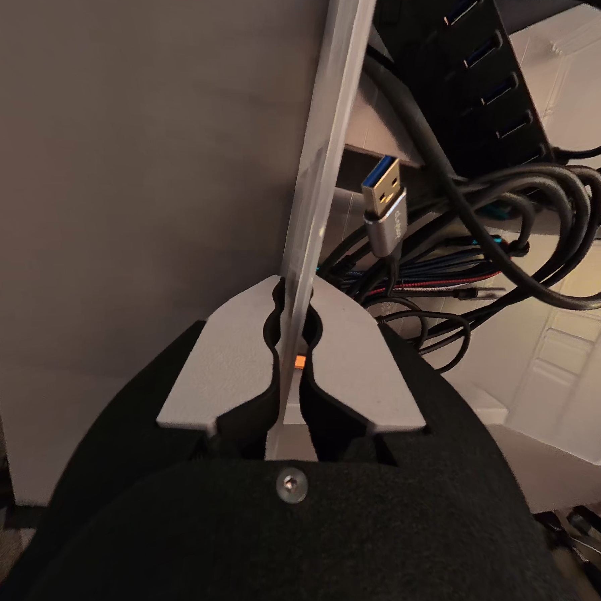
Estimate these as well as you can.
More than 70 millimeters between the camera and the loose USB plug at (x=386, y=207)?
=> yes
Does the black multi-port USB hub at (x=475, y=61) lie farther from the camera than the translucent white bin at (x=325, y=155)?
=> yes
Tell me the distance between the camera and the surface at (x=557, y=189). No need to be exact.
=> It's about 130 millimeters away.
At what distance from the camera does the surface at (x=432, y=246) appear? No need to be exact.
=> Maybe 181 millimeters.
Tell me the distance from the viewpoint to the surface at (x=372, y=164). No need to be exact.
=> It's about 178 millimeters away.
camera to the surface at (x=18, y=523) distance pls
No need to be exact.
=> I'd say 194 millimeters.
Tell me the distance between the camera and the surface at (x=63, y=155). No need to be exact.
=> About 144 millimeters from the camera.
